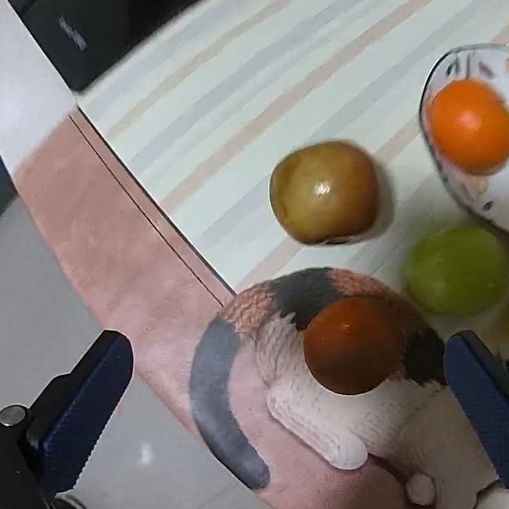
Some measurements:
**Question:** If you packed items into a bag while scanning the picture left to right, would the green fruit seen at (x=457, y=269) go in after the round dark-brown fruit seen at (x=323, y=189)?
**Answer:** yes

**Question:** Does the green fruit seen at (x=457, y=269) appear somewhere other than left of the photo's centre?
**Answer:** yes

